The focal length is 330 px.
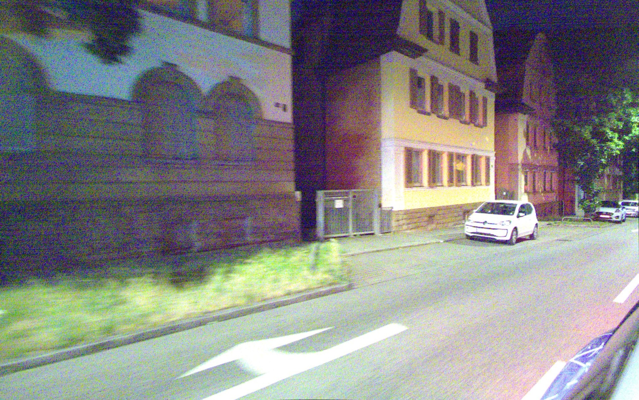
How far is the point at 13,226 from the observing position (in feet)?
18.4

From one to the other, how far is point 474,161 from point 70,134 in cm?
1651

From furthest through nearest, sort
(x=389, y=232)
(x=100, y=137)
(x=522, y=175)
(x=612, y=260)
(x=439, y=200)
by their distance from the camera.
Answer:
(x=522, y=175), (x=439, y=200), (x=389, y=232), (x=612, y=260), (x=100, y=137)

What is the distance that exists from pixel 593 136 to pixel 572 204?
32.2ft

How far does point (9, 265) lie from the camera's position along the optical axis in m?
5.56

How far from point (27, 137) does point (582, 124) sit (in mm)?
25351

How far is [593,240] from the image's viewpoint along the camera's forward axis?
40.2 feet

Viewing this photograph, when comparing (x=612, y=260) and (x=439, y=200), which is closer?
(x=612, y=260)

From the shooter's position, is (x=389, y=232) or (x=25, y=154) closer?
(x=25, y=154)

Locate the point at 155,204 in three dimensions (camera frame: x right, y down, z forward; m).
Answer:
(-3.38, 0.18, 7.01)

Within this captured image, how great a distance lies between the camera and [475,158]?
54.9ft

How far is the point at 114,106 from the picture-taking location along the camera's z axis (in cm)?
658

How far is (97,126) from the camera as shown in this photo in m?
6.37

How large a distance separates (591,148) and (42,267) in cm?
2601

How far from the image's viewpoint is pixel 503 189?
2187cm

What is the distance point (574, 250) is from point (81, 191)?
13.0 meters

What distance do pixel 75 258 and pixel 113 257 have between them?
0.61 m

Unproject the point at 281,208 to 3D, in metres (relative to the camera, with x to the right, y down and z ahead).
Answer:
(-0.93, 0.34, 9.17)

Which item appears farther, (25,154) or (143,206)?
(143,206)

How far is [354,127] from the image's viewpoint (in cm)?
1413

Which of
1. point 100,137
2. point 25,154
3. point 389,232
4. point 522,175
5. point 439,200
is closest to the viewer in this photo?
point 25,154

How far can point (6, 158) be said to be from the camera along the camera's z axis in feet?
18.2

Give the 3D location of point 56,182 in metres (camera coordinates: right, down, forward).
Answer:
(-4.71, -0.24, 6.01)
